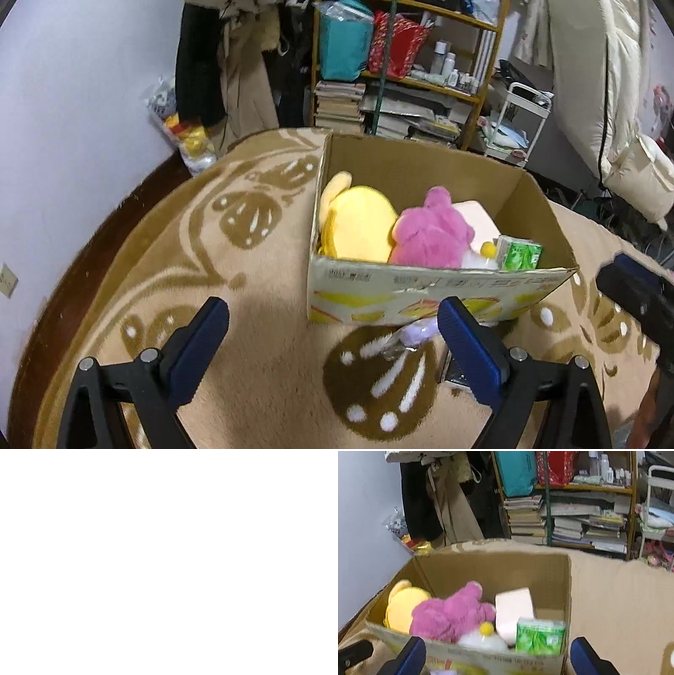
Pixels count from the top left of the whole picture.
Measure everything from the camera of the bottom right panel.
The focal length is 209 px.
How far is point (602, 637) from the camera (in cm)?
27.5
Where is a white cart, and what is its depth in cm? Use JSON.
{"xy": [663, 510], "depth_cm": 66.3}
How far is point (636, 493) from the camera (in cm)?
76.1
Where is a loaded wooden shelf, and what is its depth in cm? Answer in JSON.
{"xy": [566, 493], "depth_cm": 93.9}
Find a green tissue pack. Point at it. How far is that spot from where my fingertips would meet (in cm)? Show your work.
Where the fingertips would meet: pixel (500, 640), depth: about 12.9 cm
Green tissue pack: pixel (540, 636), depth: about 21.5 cm
Ahead = object depth - fingertip depth = 21.5 - 12.9 = 8.6 cm
Right of the fingertips: about 4.4 cm
Down from the fingertips: about 2.1 cm
Straight-line distance = sqrt(ahead^2 + right^2 + down^2) = sqrt(8.6^2 + 4.4^2 + 2.1^2) = 9.9 cm
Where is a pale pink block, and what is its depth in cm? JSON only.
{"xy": [513, 609], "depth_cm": 27.4}
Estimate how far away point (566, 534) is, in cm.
103.7
